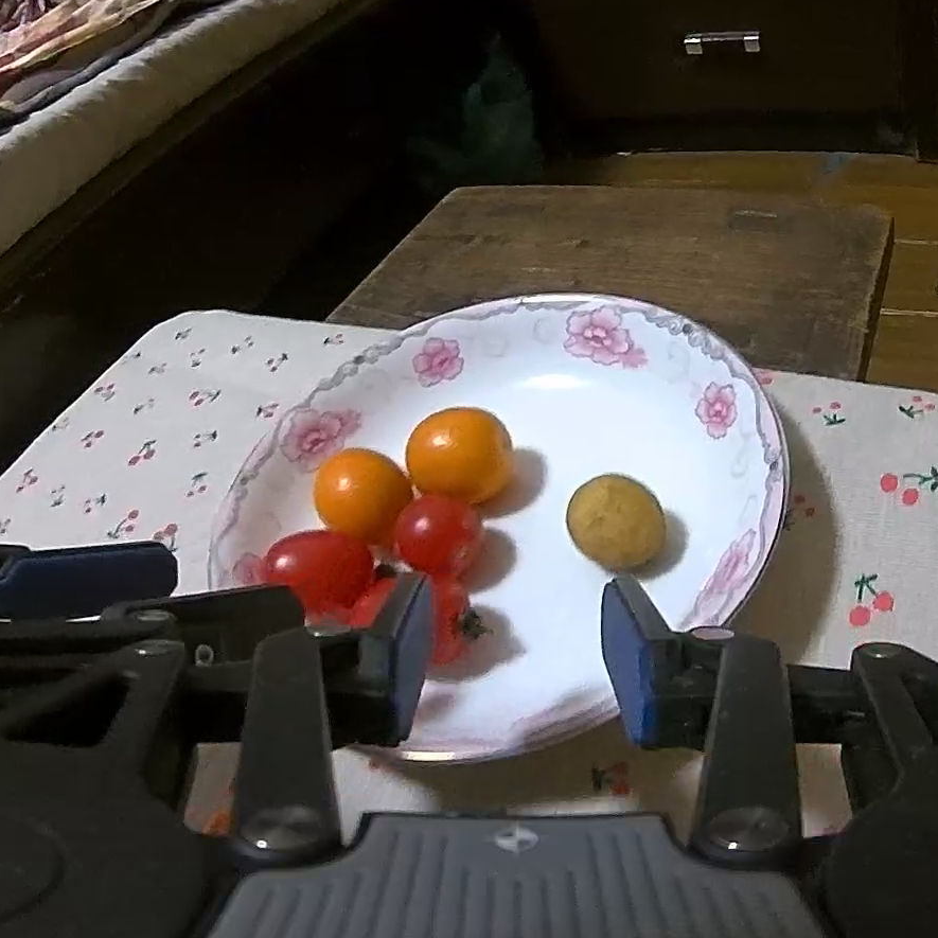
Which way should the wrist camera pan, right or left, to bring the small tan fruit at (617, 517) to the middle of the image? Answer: right
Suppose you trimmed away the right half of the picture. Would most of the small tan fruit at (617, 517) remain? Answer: no
